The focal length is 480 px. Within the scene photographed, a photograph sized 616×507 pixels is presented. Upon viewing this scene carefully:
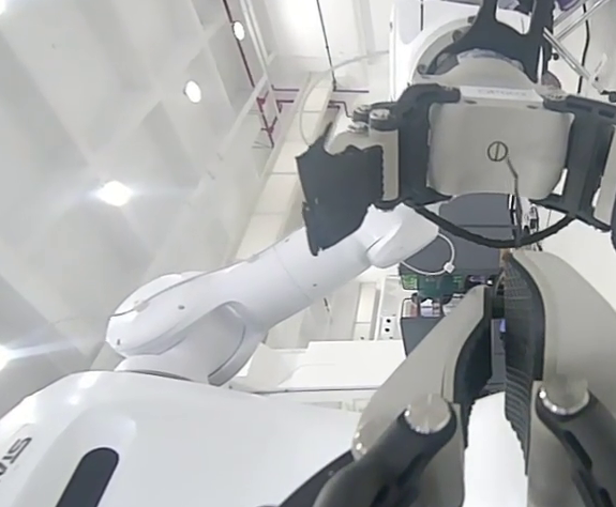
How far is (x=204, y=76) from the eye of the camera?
7.07 metres

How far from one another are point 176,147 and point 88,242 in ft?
4.97

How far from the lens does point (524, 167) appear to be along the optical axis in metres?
0.19

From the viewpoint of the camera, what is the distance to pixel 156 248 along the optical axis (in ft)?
21.11

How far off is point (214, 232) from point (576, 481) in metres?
6.98

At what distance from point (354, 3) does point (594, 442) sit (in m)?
7.55

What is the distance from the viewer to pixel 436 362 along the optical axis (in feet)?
0.33

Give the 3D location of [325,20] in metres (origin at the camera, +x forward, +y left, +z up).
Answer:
(7.116, -0.326, 3.180)

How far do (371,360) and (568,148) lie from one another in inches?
210.74

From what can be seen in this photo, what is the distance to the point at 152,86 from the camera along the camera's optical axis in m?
6.33

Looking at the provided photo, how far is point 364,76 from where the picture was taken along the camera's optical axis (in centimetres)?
723.5

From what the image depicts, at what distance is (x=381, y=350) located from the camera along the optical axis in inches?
215.13

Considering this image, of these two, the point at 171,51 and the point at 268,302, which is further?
the point at 171,51

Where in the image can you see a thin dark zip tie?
(467, 236)

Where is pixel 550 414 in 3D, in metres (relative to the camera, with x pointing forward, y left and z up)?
(0.073, -0.040, -0.028)

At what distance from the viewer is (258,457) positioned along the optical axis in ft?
1.41

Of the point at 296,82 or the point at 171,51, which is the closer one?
the point at 171,51

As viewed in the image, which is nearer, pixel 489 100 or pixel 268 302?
pixel 489 100
